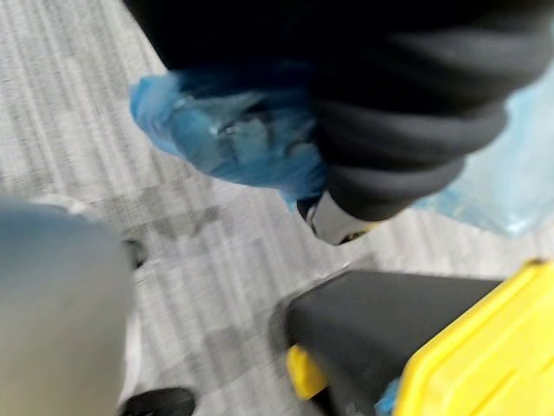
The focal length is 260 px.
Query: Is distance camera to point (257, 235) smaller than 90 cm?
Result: yep
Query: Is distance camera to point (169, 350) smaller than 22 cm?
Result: nope
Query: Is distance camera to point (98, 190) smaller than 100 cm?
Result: yep
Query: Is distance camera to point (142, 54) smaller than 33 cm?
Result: nope
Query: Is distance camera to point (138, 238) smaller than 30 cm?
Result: nope
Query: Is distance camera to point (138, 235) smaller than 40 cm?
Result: nope
